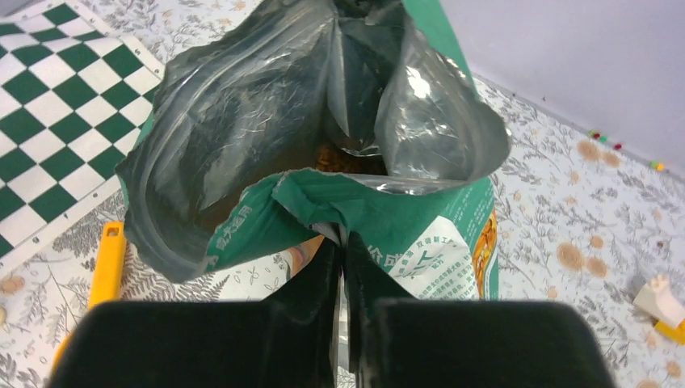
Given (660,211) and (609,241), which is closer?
(609,241)

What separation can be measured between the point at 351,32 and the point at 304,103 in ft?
0.122

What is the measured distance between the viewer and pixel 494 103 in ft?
1.913

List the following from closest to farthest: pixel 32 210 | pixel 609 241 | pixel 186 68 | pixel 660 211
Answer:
pixel 186 68 < pixel 32 210 < pixel 609 241 < pixel 660 211

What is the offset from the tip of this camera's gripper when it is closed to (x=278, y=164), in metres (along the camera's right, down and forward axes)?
(-0.031, -0.034, 0.016)

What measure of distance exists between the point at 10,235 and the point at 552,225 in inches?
26.82

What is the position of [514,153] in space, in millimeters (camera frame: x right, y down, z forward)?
(263, -69, 545)

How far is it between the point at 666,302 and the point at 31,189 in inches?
31.24

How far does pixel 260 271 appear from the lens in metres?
0.410

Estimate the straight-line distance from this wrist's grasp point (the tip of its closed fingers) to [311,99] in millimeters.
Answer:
68

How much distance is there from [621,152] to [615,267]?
238mm

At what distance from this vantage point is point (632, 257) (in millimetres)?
500

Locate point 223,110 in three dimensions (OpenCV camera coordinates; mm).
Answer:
(-49, -35, 140)

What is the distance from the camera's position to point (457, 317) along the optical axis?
0.110ft

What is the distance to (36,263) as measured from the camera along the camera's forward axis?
375 millimetres

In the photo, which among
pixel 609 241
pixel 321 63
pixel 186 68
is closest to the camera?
pixel 186 68

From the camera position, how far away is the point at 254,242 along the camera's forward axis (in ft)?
0.411

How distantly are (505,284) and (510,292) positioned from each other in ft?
0.035

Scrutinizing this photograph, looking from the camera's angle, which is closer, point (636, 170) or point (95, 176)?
point (95, 176)

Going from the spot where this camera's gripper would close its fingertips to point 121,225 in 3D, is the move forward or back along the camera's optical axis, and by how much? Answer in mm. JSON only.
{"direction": "forward", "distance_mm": 236}

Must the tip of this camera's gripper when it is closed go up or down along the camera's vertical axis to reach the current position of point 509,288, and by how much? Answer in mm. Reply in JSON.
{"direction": "down", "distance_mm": 99}

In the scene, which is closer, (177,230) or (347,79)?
(177,230)

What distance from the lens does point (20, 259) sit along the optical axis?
37.4 centimetres

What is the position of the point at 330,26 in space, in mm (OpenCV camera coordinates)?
(-7, -74, 151)

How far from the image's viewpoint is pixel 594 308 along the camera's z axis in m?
0.458

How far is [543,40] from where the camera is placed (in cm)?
53.2

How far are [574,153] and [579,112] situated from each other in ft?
0.285
